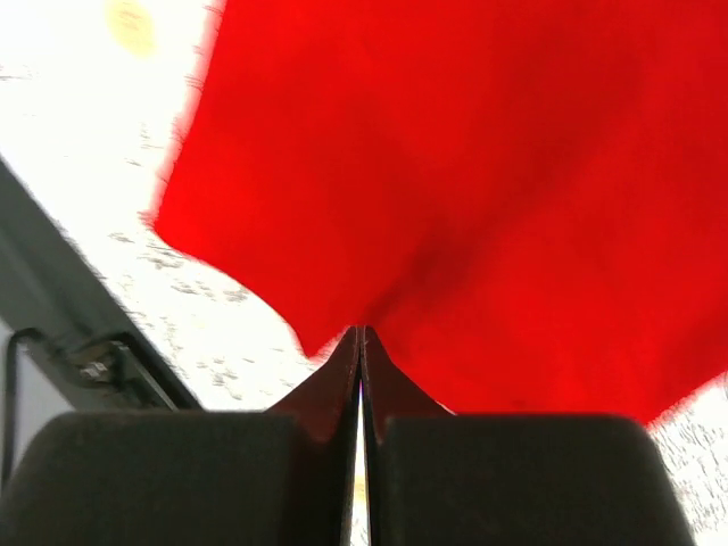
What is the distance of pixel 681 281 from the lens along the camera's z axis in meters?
0.143

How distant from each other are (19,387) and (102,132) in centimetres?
26.6

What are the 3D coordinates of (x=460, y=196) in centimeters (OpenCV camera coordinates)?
(3.5, -3.0, 16.1)

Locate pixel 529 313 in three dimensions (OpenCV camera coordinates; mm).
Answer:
(64, 14, 172)

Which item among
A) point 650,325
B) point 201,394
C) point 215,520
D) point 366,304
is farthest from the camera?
point 201,394

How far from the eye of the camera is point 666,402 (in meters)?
0.166

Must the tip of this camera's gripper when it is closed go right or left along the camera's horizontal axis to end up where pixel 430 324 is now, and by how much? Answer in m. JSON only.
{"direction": "right", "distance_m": 0.029}

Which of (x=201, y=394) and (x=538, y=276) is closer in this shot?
(x=538, y=276)

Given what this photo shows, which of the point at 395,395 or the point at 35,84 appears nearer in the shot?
the point at 395,395

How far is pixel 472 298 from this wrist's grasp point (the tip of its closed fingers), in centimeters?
5.4

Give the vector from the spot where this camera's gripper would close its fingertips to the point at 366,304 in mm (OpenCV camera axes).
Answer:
(2, -8, 44)

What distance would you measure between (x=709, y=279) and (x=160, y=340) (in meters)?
0.259

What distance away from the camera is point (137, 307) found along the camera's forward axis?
0.251 metres

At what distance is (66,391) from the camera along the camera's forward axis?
1.078ft

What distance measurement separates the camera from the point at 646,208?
0.459ft

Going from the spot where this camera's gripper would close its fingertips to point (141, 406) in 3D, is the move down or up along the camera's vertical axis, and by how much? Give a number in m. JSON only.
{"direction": "down", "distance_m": 0.066}

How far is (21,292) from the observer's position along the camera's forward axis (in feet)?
0.926

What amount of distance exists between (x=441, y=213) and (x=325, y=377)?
9.0cm

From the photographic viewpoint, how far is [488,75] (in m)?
0.138

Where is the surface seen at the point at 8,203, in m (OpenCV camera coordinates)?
(-0.195, -0.041, 0.242)

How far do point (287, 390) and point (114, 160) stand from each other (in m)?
0.142

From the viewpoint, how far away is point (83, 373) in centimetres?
29.9

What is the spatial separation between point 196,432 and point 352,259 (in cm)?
15.5

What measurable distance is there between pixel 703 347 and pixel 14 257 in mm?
348

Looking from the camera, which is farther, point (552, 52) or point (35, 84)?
point (35, 84)

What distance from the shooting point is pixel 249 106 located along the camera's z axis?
167 mm

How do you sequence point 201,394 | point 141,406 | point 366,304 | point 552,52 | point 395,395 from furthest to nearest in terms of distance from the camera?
point 141,406, point 201,394, point 366,304, point 552,52, point 395,395
